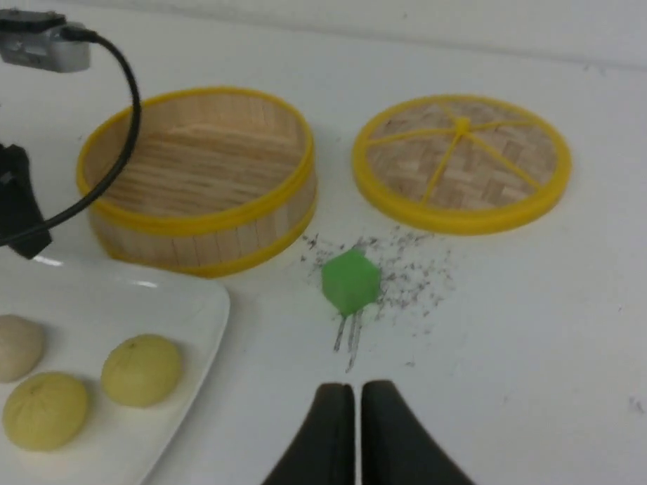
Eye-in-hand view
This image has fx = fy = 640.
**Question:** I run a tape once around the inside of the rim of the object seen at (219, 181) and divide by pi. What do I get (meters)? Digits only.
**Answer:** 0.210

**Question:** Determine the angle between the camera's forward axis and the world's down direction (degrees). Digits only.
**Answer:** 48

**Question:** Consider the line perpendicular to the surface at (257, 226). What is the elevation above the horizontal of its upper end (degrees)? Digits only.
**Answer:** 1

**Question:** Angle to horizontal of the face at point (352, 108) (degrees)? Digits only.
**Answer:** 0

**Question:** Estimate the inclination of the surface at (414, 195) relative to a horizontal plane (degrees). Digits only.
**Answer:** 15

